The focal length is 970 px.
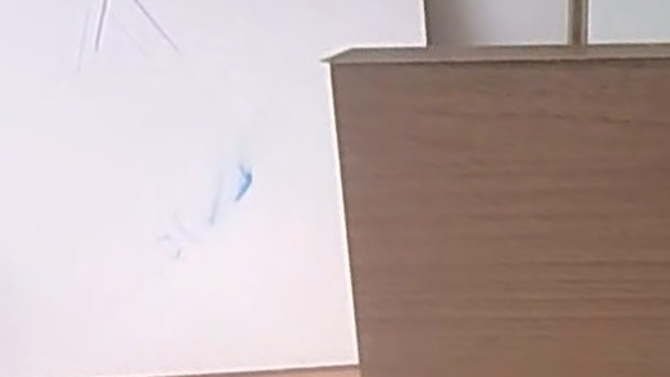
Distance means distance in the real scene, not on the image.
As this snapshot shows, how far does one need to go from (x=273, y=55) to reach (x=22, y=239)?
11.90 inches

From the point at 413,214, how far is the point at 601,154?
0.436 feet

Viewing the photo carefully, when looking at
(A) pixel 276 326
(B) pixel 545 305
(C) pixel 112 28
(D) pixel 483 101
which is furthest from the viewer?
(A) pixel 276 326

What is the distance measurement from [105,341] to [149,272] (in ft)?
0.354

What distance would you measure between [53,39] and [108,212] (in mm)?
168

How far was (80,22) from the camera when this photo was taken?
79.2 cm

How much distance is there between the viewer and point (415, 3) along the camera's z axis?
764mm

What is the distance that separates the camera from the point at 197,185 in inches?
33.83

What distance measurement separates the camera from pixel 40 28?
795mm

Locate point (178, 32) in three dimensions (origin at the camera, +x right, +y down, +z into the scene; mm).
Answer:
(-120, -121, 794)

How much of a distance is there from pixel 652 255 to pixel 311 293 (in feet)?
1.175

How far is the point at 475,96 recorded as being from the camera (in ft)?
2.006

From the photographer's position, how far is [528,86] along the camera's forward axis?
0.604m

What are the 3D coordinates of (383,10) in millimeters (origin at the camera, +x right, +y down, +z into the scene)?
(39, -137, 766)

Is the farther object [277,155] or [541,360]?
[277,155]

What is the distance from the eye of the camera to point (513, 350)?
2.308ft

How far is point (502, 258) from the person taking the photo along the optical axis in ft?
2.191

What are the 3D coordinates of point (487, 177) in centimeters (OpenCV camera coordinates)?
(10.2, -0.8, 64.2)

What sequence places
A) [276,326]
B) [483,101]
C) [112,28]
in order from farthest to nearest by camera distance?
[276,326] → [112,28] → [483,101]

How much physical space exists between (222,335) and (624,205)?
45.9 cm

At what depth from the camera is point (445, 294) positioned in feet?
2.253

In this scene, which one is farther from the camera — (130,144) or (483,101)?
(130,144)

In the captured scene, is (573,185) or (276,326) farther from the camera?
(276,326)
